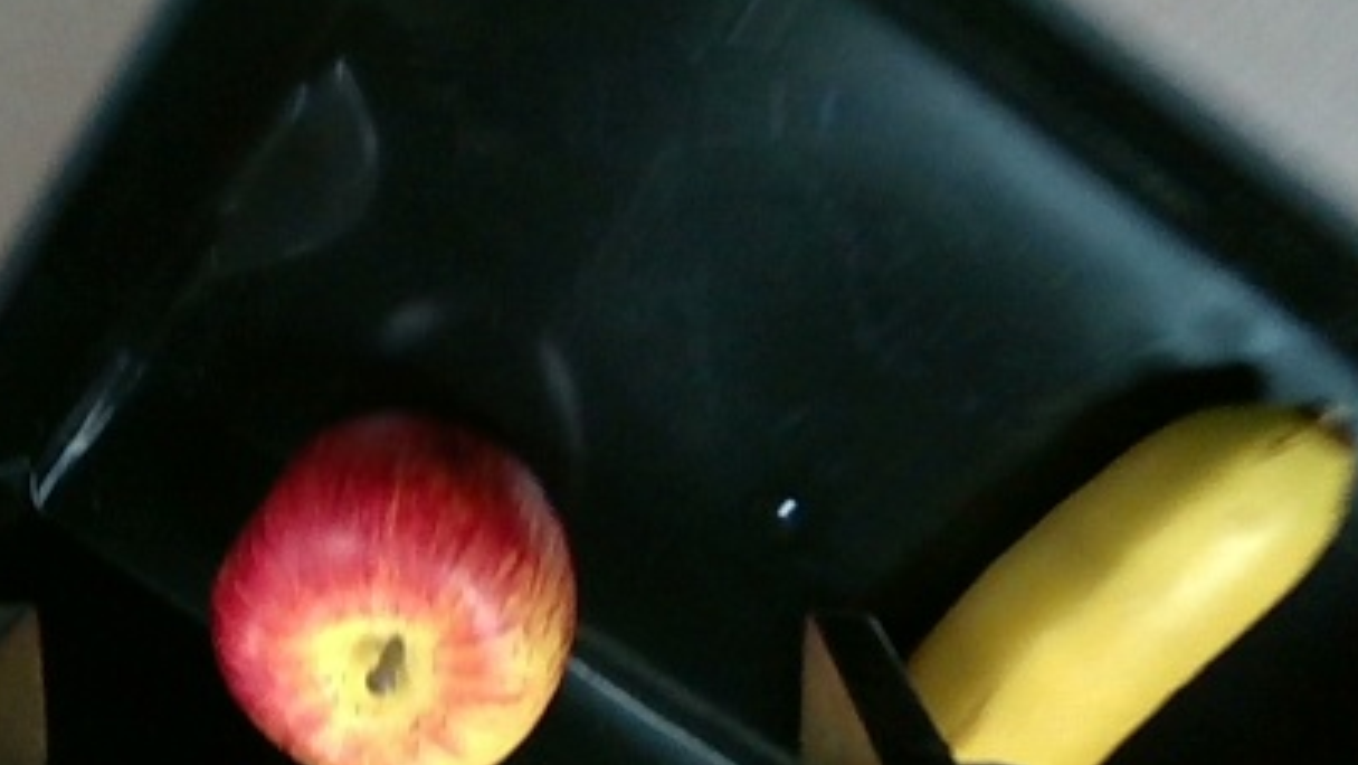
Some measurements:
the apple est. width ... 2.7 in
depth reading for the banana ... 10.3 in
